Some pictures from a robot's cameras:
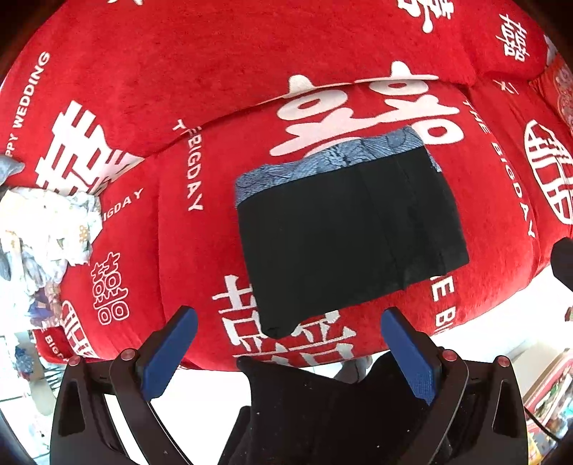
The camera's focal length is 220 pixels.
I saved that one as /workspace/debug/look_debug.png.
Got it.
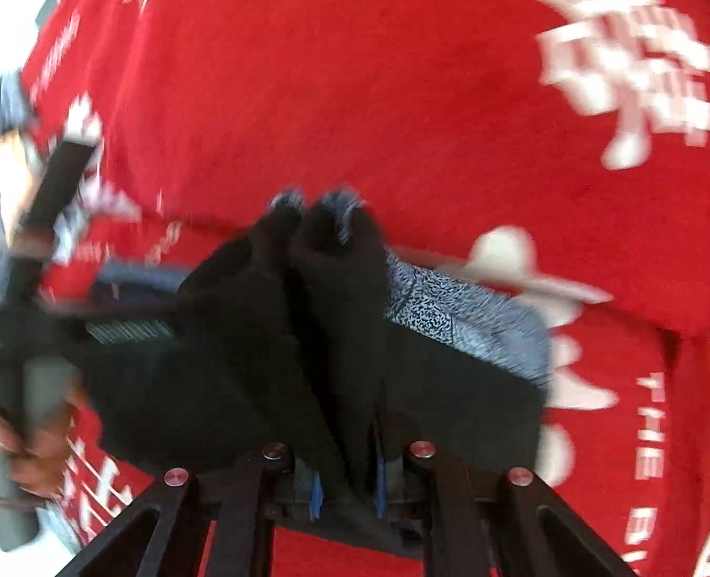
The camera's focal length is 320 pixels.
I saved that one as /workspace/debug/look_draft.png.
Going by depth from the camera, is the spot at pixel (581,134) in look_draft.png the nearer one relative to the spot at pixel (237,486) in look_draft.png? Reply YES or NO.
NO

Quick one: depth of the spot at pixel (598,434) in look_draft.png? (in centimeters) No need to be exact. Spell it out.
seventeen centimetres

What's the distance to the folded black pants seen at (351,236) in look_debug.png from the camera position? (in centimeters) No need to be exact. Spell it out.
twenty-six centimetres

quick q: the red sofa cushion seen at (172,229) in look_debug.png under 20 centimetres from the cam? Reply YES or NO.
NO

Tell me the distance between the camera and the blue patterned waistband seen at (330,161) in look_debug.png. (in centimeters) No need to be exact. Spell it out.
twenty-eight centimetres

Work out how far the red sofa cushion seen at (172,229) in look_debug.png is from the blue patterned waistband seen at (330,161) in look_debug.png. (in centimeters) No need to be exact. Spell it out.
thirty-five centimetres

